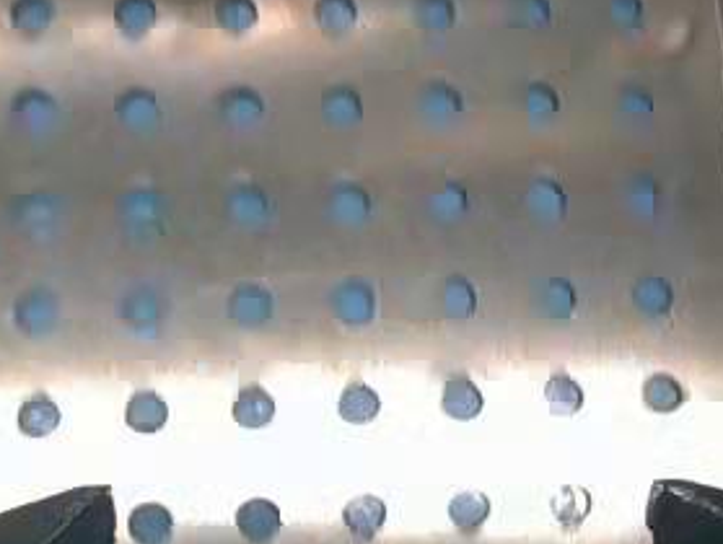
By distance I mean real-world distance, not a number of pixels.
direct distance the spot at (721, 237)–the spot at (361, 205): 6.0 cm
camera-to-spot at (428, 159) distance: 17.3 cm
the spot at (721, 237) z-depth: 17.6 cm
